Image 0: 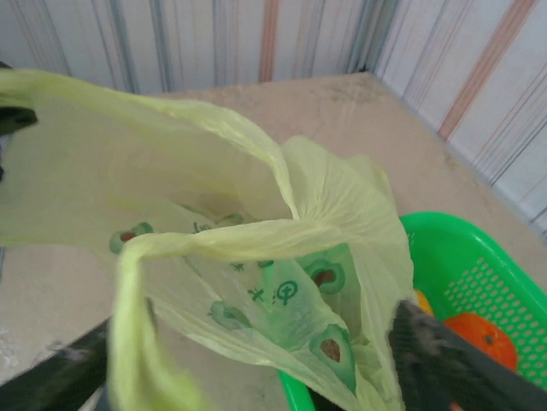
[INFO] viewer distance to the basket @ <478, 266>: 361 mm
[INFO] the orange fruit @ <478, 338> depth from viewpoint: 313 mm
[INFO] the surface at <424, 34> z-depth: 672 mm
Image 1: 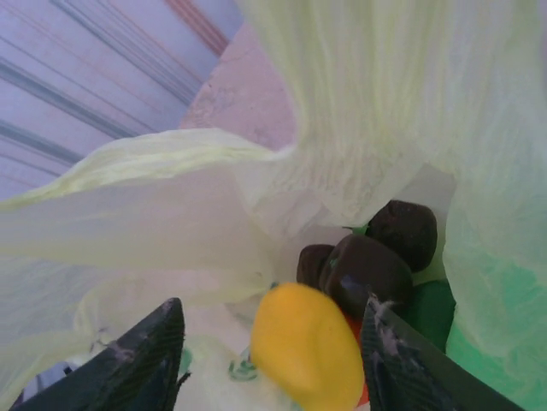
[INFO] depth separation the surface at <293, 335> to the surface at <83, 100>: 316 mm
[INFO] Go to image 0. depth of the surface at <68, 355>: 68 mm
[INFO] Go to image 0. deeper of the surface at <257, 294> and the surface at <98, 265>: the surface at <98, 265>
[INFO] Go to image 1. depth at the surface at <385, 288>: 216 mm
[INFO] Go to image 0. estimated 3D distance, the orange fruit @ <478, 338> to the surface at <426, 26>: 606 mm
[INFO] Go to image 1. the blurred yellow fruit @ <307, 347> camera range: 179 mm
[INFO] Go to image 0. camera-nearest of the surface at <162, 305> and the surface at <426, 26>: the surface at <162, 305>
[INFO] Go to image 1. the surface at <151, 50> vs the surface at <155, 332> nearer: the surface at <155, 332>
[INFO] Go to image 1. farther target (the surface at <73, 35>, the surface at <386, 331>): the surface at <73, 35>
